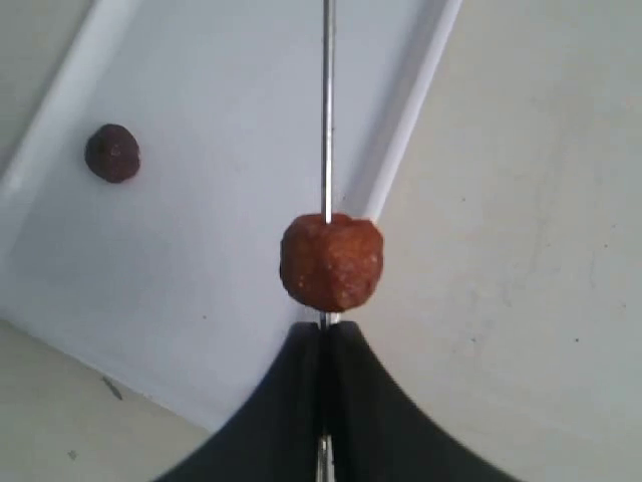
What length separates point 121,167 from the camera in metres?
0.239

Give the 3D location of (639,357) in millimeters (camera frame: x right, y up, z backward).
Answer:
(115, -49, -179)

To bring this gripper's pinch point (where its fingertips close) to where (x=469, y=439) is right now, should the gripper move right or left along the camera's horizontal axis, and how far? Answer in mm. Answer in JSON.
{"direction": "right", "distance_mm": 54}

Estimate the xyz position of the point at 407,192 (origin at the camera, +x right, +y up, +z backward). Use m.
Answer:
(0.038, 0.013, -0.215)

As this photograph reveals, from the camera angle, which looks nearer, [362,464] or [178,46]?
[362,464]

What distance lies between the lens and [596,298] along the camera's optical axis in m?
0.187

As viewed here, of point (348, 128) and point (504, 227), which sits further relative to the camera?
point (348, 128)

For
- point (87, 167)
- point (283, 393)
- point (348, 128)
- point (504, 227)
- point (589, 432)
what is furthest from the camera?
point (87, 167)

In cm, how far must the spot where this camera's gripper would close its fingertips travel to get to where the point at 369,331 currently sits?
8.6

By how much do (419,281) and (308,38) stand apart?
132mm

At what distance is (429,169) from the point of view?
0.216m

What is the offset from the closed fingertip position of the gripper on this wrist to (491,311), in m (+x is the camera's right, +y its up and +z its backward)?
(0.066, -0.002, -0.075)

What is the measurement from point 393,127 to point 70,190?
168mm

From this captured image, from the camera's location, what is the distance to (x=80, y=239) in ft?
0.814

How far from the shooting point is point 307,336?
0.107m

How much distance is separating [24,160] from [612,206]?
0.911ft

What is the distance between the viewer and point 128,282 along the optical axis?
9.27 inches

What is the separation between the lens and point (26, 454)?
0.226 metres

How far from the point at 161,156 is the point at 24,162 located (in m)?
0.075

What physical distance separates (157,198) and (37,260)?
7.0 cm

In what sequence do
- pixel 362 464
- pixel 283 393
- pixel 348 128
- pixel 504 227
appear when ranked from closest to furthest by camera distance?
pixel 362 464 → pixel 283 393 → pixel 504 227 → pixel 348 128

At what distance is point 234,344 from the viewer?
21.5cm

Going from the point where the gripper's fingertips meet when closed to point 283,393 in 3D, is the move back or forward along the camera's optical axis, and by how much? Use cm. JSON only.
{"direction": "back", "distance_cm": 3.6}

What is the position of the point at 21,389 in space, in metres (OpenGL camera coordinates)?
(-0.141, -0.079, -0.236)

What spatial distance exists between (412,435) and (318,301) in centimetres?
3.4

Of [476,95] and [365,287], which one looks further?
[476,95]

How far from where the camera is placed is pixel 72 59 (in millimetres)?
271
